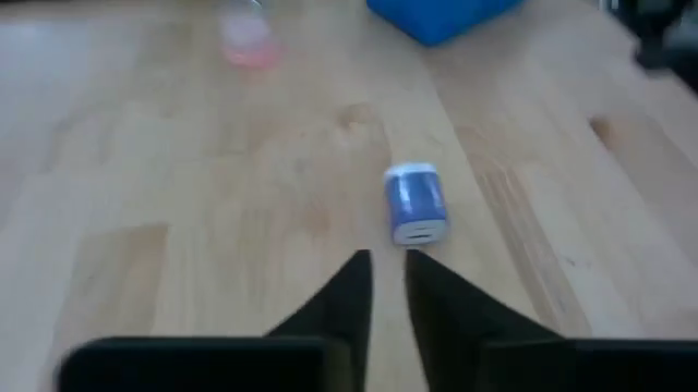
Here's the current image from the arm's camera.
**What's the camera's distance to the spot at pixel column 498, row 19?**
0.302 meters

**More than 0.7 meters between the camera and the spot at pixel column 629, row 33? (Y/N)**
N

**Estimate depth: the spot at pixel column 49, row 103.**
0.261 meters

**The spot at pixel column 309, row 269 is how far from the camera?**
0.185 meters

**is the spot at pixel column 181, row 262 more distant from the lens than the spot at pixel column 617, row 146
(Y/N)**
N

